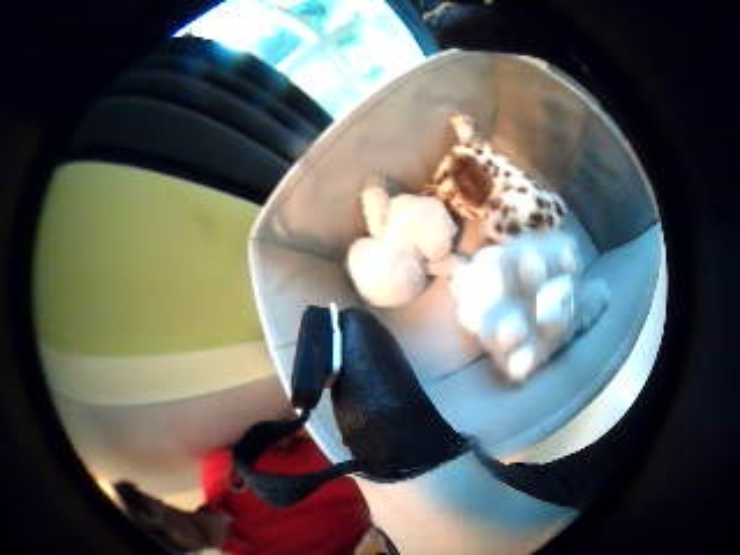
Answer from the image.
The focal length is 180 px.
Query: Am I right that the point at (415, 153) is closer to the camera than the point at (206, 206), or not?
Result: yes
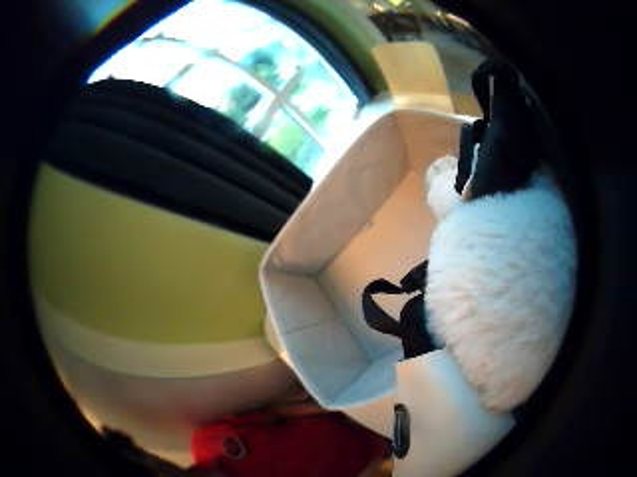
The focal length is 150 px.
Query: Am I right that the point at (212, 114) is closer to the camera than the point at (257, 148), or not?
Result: yes
